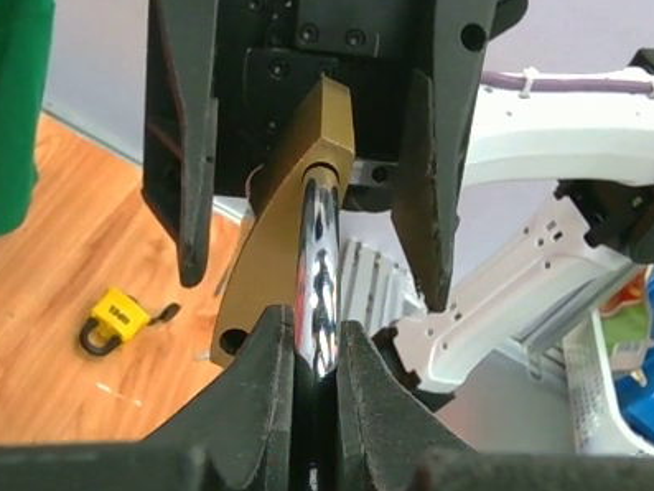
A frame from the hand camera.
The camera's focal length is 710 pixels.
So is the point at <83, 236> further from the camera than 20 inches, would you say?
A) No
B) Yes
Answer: B)
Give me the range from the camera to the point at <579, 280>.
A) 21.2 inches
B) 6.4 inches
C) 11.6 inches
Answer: A)
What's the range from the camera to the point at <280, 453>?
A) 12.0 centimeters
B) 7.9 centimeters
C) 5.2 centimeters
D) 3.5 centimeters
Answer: B)
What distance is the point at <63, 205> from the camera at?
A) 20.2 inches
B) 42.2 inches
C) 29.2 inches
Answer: C)
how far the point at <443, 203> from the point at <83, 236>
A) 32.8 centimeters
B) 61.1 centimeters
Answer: B)
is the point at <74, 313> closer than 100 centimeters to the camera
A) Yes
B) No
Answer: A)
